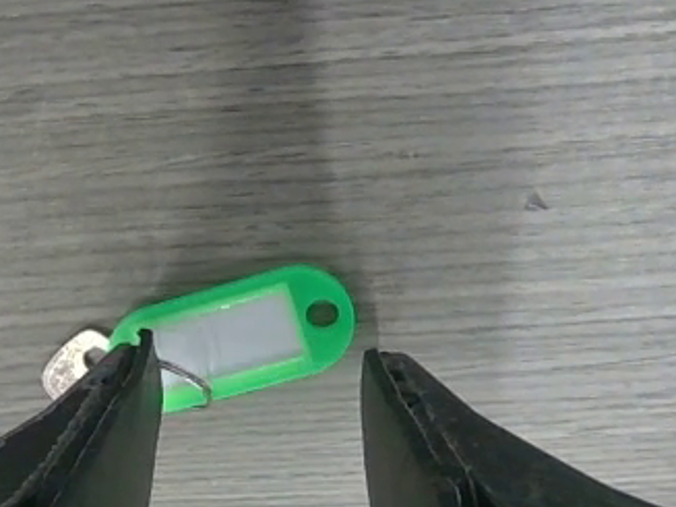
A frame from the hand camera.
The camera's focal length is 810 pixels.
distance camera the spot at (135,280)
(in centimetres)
The depth is 15.4 centimetres.

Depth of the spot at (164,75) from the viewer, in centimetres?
Close to 13.8 centimetres.

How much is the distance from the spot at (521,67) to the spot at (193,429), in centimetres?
Somewhere around 9.6 centimetres.

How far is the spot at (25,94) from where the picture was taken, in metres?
It's about 0.138 metres away.

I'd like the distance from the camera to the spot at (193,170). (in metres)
Around 0.145 metres.

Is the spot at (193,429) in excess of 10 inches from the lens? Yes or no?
No

